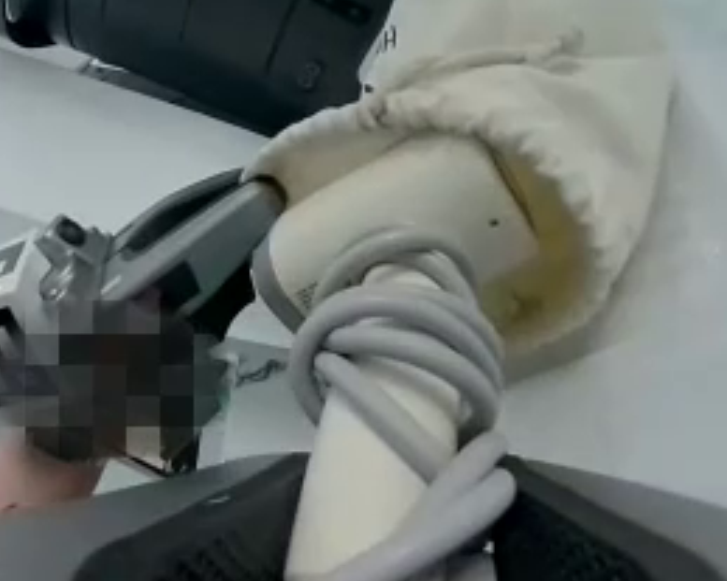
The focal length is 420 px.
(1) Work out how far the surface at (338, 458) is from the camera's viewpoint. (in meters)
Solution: 0.102m
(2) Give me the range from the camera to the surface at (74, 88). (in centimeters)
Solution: 49.9cm
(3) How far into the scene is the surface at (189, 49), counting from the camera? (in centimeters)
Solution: 55.1cm
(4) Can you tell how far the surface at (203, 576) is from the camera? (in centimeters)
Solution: 7.0cm
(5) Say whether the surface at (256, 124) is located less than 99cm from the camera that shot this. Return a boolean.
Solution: true
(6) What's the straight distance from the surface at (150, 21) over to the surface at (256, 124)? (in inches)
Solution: 9.1in
